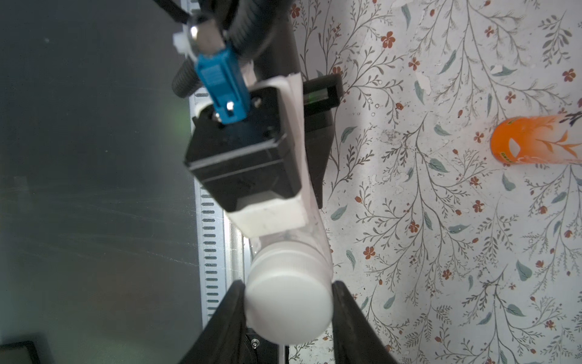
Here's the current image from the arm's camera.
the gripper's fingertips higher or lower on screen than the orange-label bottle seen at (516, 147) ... lower
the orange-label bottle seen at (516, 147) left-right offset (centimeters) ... 28 to the right
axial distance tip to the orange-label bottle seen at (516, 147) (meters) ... 0.18
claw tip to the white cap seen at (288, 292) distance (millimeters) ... 20
